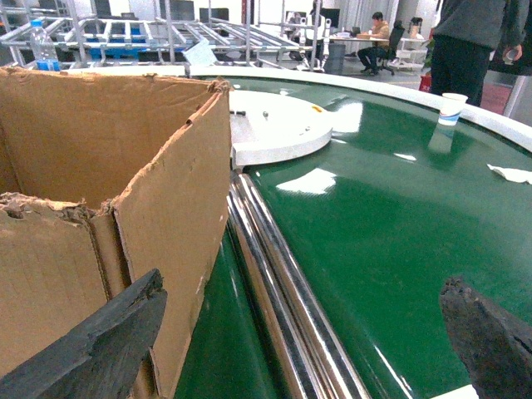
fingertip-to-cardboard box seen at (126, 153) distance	415 mm.
